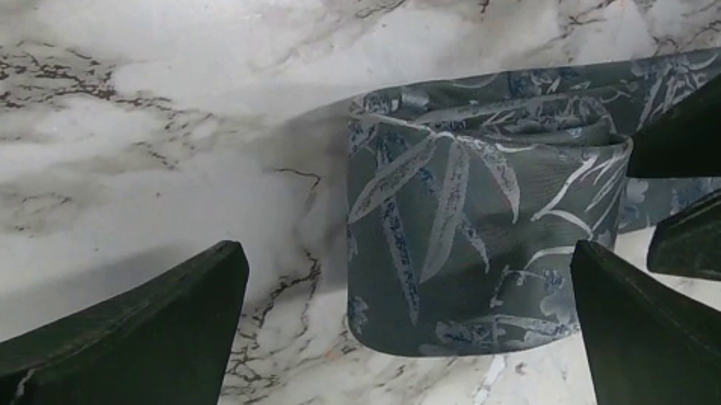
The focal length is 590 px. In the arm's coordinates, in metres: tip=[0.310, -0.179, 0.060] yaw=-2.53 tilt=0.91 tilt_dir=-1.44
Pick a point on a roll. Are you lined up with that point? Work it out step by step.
Roll: pixel (470, 242)
Going straight down, the gripper lands at: (408, 256)
Offset right in the picture ≈ 0.012 m
Offset up in the picture ≈ 0.004 m
Picture right, in the arm's axes = (cos(yaw), sin(yaw)) = (cos(-2.53), sin(-2.53)) = (-0.819, -0.574)
Picture up, in the arm's axes = (-sin(yaw), cos(yaw)) = (0.574, -0.819)
Move = offset right × picture right + offset up × picture up = 0.012 × (-0.819, -0.574) + 0.004 × (0.574, -0.819) = (-0.008, -0.010) m
New position = tip + move = (0.310, -0.179) + (-0.008, -0.010) = (0.302, -0.189) m
Distance to move = √((-0.008)² + (-0.010)²) = 0.013 m
Lined up (within 0.02 m)? 0.013 < 0.02, so yes
